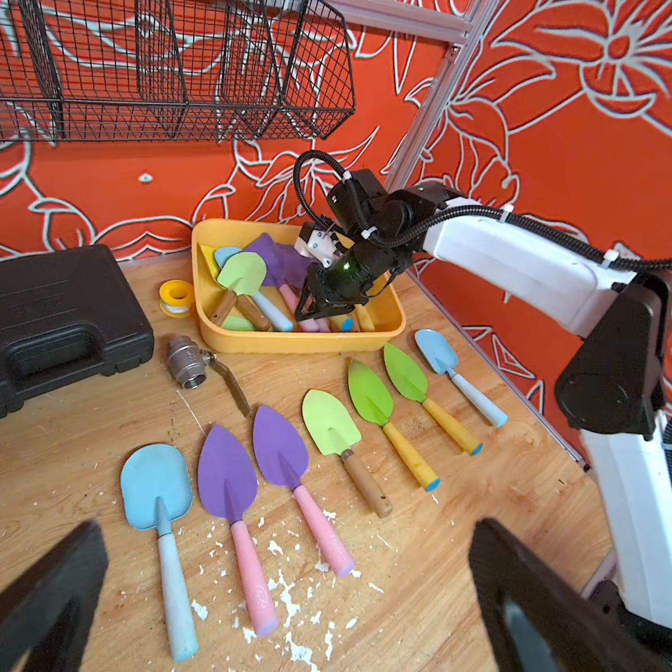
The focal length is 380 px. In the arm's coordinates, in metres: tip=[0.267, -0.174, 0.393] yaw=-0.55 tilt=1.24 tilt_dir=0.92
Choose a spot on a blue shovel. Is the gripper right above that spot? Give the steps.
Blue shovel: at (157, 493)
Spot straight below the gripper: (184, 662)
Offset right in the image ≈ -0.056 m
Offset up in the image ≈ 0.141 m
Image right, in the arm's axes = (cos(yaw), sin(yaw)) = (cos(-0.55), sin(-0.55)) = (0.853, -0.523)
Image up, in the arm's axes = (-sin(yaw), cos(yaw)) = (0.523, 0.853)
Move = offset right * image right + offset up * image up = -0.056 * (0.853, -0.523) + 0.141 * (0.523, 0.853) = (0.026, 0.150) m
New position = tip + move = (0.267, -0.174) + (0.026, 0.150) = (0.293, -0.024) m
Length of the move = sqrt(0.026^2 + 0.150^2) = 0.152 m
Lined up (within 0.02 m)? 0.152 >= 0.02, so no
